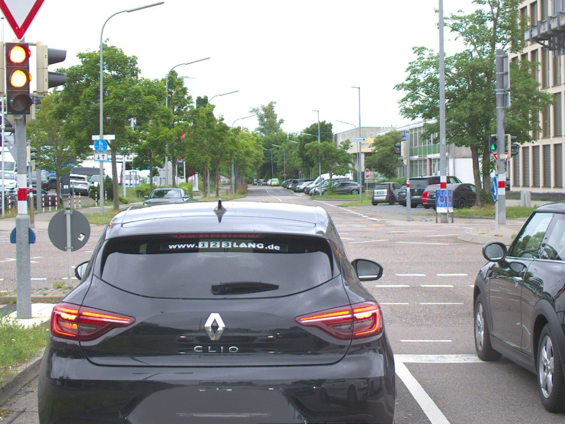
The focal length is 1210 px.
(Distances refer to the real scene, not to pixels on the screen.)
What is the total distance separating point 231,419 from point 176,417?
0.25 meters

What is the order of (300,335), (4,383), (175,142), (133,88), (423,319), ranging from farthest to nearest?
1. (175,142)
2. (133,88)
3. (423,319)
4. (4,383)
5. (300,335)

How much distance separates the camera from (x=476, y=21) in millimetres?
60408

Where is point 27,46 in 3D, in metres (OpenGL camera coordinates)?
(-3.30, 2.13, -15.66)

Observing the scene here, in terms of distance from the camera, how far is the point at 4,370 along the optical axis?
905cm

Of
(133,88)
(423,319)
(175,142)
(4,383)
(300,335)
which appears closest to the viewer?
(300,335)

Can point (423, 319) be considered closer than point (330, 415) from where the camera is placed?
No

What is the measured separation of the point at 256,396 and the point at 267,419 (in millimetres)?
129

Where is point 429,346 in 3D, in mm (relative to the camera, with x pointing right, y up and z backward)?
(1425, -1285, -11697)

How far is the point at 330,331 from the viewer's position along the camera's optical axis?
5.45m

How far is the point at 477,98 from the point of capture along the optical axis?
57040 mm

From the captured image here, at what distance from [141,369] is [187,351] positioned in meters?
0.22

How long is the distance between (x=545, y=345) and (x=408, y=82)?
50.3 m

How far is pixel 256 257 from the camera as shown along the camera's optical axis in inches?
226

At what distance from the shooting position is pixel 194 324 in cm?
540

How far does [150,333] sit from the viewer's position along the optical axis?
5365 mm

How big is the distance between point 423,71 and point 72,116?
16521 mm

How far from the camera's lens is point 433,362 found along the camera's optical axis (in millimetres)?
10690

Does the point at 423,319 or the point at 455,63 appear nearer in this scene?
the point at 423,319

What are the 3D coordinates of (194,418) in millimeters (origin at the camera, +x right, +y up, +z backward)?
(-391, -906, -5364)

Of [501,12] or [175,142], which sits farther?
[175,142]

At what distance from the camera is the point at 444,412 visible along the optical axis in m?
8.28

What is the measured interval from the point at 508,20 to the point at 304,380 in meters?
54.6
